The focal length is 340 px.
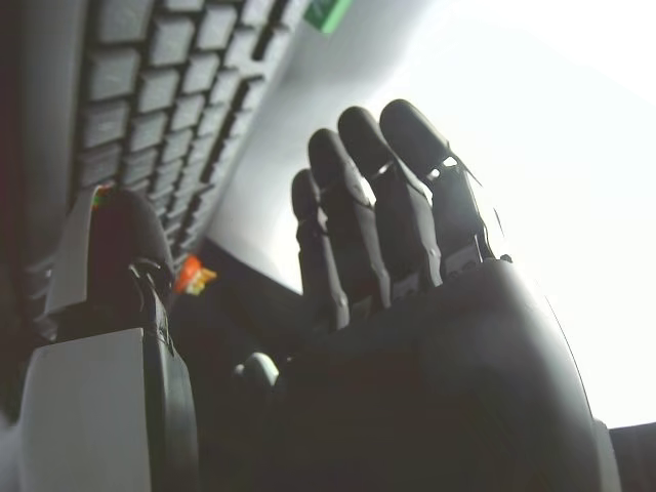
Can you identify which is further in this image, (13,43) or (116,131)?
(116,131)

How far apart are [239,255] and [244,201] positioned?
0.325ft

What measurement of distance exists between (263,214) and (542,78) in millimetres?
364

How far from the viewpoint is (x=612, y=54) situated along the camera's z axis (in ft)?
1.025

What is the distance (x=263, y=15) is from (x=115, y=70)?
0.073 m

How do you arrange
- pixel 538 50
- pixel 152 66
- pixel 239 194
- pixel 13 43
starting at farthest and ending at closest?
pixel 239 194 → pixel 538 50 → pixel 152 66 → pixel 13 43

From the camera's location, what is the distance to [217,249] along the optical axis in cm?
53.6

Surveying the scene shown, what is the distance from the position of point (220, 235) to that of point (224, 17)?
1.408ft

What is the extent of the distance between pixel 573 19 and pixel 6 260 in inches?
17.26

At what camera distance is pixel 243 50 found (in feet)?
0.488

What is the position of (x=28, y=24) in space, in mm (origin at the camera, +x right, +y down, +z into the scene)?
(-72, -53, 72)

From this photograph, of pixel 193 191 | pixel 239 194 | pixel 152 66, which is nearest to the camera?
pixel 152 66

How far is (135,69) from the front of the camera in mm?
108

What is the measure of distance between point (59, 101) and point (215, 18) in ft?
0.195

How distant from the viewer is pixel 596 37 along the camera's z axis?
1.006 ft

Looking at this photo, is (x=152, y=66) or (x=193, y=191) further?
(x=193, y=191)

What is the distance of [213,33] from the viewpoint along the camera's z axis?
122 millimetres

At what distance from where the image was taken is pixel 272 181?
44.5cm

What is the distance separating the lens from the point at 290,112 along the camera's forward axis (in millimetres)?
385

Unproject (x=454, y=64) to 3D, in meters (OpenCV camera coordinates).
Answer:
(0.107, -0.203, 0.345)

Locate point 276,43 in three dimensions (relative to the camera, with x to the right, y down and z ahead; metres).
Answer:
(-0.036, -0.107, 0.164)

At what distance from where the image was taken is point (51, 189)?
11.3cm

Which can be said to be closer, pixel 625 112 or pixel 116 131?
pixel 116 131
